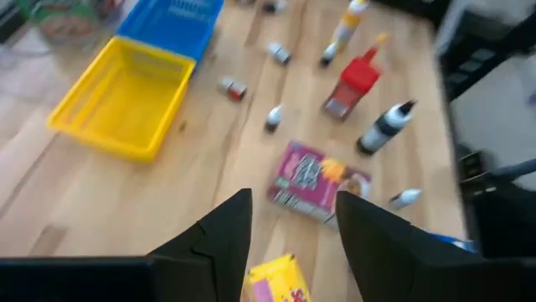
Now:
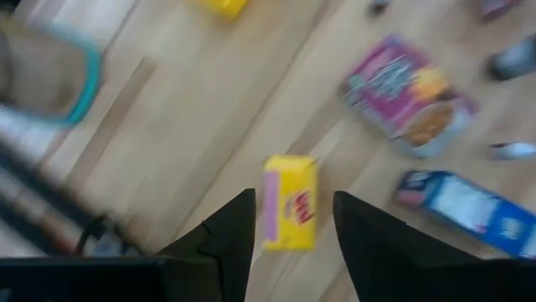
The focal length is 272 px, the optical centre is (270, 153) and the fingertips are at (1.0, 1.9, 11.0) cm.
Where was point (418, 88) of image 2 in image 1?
[328, 174]
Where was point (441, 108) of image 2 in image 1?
[350, 183]
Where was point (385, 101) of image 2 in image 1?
[311, 189]
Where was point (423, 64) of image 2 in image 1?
[322, 156]
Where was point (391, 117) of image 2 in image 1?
[320, 202]
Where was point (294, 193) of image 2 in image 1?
[289, 293]
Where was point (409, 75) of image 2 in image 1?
[318, 167]
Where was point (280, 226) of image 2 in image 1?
out of view
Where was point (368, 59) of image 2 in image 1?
[284, 163]
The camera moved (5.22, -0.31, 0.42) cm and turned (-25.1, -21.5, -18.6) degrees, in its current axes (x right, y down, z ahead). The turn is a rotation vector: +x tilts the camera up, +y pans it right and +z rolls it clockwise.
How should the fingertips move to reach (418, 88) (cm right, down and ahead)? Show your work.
In image 1: (328, 174)
Lens distortion: small
Corrected for the turn = (328, 174) rotated by (25.1, 21.5, 18.6) degrees = (466, 86)
Shift in x = 466 - 418 = 48 px
Pixels from centre = 466 - 270 = 196 px
Depth = (focal length · move right - pixels from centre · move ahead) / shift = (272 · 5.22 - 196 · 0.42) / 48 = (1419.84 - 82.32) / 48 = 1337.52 / 48 = 27.9 cm
Right of the camera = (x - centre x) · depth / focal length = (418 - 270) · 27.9 / 272 = 15.2 cm
Down from the camera = (y - centre y) · depth / focal length = (88 - 153) · 27.9 / 272 = -6.7 cm
From the fingertips = (right, down, depth) - fingertips = (15.2, -6.7, 27.9) - (1.0, 1.9, 11.0) = (14.2, -8.6, 16.9) cm
Would closing now pinch that exact spot? no
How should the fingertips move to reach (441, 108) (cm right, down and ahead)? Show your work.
In image 1: (350, 183)
Lens distortion: small
Corrected for the turn = (350, 183) rotated by (25.1, 21.5, 18.6) degrees = (489, 105)
Shift in x = 489 - 441 = 48 px
Pixels from centre = 489 - 270 = 219 px
Depth = (focal length · move right - pixels from centre · move ahead) / shift = (272 · 5.22 - 219 · 0.42) / 48 = (1419.84 - 91.98) / 48 = 1327.86 / 48 = 27.7 cm
Right of the camera ≈ 17.7 cm
Down from the camera ≈ -4.6 cm
From the fingertips = (right, down, depth) - fingertips = (17.7, -4.6, 27.7) - (1.0, 1.9, 11.0) = (16.7, -6.5, 16.7) cm
Would closing now pinch that exact spot? no
